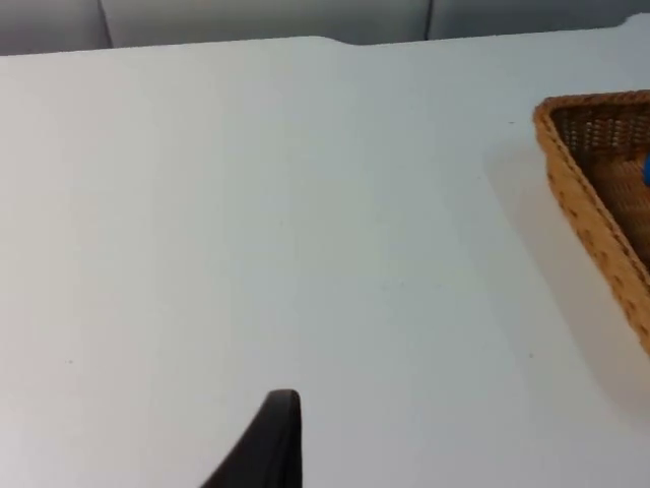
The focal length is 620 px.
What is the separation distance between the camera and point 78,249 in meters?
0.530

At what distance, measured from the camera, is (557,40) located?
79.2 cm

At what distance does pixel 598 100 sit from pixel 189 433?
0.468 m

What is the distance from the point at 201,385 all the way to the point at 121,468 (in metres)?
0.074

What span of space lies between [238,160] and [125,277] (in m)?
0.171

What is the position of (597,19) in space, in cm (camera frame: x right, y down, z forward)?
(37.8, -33.1, 88.5)

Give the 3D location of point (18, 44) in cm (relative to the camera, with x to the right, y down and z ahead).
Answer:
(-38.7, -26.4, 78.5)

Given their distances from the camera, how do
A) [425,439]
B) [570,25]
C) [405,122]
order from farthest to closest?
[570,25] > [405,122] > [425,439]

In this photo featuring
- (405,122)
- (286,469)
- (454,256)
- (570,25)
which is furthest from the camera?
(570,25)

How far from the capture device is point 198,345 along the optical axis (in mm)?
470

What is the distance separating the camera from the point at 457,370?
46.3 cm

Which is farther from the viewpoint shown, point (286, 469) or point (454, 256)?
point (454, 256)

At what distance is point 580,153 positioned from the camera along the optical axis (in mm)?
616

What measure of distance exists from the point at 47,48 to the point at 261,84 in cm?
30.1

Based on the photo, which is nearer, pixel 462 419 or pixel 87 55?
pixel 462 419

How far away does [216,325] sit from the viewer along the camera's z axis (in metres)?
0.483

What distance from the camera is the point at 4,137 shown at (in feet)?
2.061

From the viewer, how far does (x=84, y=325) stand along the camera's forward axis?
478 mm

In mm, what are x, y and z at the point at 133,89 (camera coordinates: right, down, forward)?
(-215, -182, 691)

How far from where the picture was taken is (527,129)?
66.5cm

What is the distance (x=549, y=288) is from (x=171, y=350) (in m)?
0.308

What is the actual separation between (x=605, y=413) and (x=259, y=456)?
0.419 metres
